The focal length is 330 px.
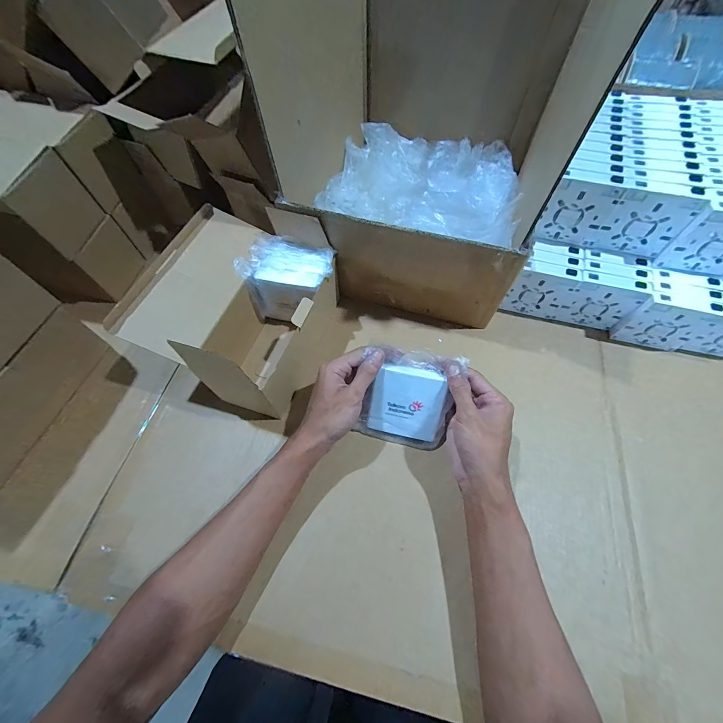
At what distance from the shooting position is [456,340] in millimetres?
482

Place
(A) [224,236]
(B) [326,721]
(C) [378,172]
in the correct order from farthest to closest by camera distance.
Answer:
(C) [378,172], (A) [224,236], (B) [326,721]

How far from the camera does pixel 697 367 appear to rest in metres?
0.454

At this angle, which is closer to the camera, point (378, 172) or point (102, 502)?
point (102, 502)

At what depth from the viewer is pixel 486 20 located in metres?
0.435

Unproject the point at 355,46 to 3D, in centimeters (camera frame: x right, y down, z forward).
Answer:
(-0.8, -43.4, 44.9)

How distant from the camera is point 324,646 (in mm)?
319

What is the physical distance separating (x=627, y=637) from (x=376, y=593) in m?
0.248

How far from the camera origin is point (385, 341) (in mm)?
480

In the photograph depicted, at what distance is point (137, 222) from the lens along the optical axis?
20.52 inches

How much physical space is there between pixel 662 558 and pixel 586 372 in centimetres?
22.4

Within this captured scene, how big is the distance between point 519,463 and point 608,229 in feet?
1.067

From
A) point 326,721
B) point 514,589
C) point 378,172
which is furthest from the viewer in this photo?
point 378,172

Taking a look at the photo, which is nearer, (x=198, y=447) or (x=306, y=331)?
(x=198, y=447)

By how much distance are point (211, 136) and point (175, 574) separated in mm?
514

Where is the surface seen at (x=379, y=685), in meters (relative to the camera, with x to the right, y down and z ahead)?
(0.017, 0.302, 0.304)

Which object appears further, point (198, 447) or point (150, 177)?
point (150, 177)

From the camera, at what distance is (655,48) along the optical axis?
1.745 metres

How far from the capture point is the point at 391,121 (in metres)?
0.534

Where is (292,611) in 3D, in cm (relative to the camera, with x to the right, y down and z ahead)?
(-6.9, 25.3, 33.0)

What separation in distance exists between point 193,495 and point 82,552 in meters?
0.117

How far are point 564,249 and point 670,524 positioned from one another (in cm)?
35.5

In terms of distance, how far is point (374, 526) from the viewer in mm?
369
